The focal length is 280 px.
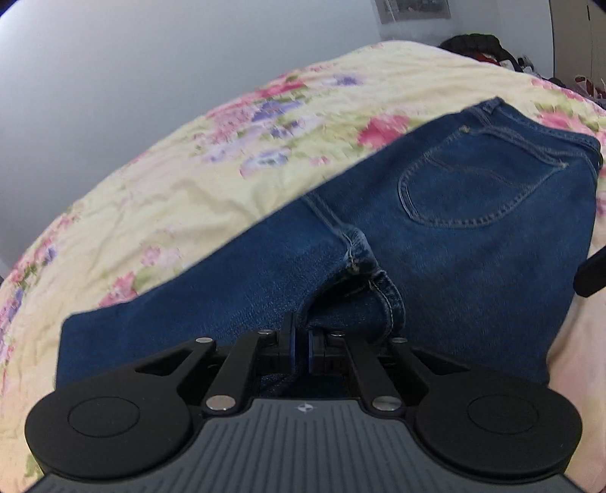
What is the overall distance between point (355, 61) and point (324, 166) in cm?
51.8

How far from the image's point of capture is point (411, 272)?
191 millimetres

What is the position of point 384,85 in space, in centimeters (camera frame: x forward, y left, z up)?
(45.4, -15.4, 32.0)

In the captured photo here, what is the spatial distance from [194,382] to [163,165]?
598mm

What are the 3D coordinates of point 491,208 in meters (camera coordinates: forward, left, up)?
(0.194, -0.154, 0.037)

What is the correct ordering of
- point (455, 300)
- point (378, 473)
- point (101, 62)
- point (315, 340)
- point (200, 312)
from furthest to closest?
point (101, 62) → point (200, 312) → point (455, 300) → point (315, 340) → point (378, 473)

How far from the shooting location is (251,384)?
7.1 cm

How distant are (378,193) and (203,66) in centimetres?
170.5

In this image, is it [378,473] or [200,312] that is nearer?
[378,473]

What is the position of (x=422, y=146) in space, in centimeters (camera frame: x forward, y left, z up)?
(27.8, -13.1, 11.8)

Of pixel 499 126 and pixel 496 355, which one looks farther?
pixel 499 126

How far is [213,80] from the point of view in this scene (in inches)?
57.45

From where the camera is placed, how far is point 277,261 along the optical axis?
22.8 centimetres

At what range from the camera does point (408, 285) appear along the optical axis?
18.6cm

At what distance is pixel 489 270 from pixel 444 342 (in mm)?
61

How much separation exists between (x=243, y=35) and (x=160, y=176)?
57.19 inches

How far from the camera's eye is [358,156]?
12.94 inches

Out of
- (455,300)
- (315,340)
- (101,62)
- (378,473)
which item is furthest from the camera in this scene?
(101,62)

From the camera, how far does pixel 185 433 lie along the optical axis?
0.048 m

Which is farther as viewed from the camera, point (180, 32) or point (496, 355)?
point (180, 32)

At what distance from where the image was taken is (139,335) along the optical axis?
219mm

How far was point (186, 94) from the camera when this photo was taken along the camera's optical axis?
4.761ft

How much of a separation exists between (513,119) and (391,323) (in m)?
0.321
